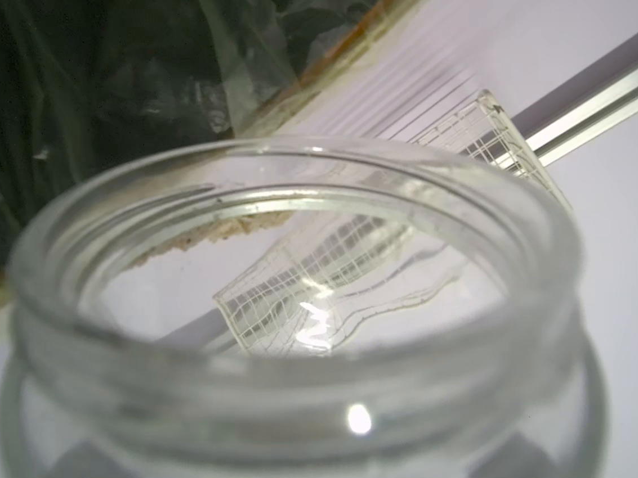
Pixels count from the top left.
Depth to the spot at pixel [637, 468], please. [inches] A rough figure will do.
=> Looking through the camera, the spot at pixel [637, 468] is about 16 in away.
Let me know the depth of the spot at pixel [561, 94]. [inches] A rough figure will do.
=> In camera coordinates, the spot at pixel [561, 94] has a depth of 13 in.
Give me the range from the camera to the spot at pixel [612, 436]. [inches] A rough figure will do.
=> The distance between the lens and the spot at pixel [612, 436] is 16 in.
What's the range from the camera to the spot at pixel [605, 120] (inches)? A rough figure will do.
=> Along the camera's viewing axis, the spot at pixel [605, 120] is 13 in out.
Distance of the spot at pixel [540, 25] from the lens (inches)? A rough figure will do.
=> Seen from the camera, the spot at pixel [540, 25] lies at a depth of 14 in.
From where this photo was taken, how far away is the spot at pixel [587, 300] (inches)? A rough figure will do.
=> As far as I can tell, the spot at pixel [587, 300] is 15 in from the camera.
